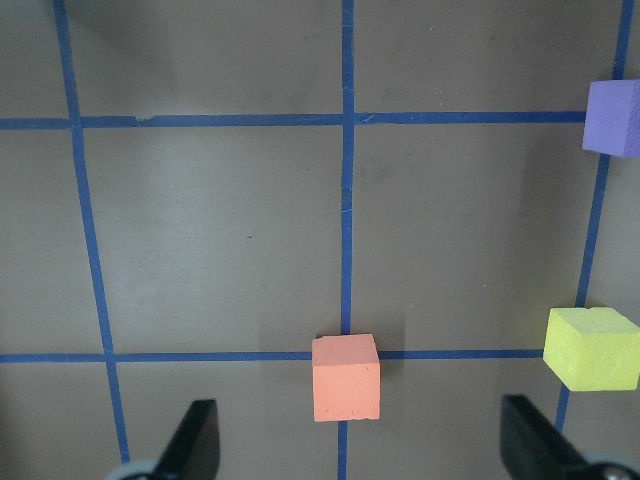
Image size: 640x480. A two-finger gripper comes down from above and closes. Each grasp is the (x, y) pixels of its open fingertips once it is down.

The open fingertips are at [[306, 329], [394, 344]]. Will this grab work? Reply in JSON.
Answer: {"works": false, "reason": "slips"}

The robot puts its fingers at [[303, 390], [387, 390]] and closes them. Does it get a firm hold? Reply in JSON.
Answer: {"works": true}

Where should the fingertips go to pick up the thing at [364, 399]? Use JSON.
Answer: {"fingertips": [[303, 375], [386, 373]]}

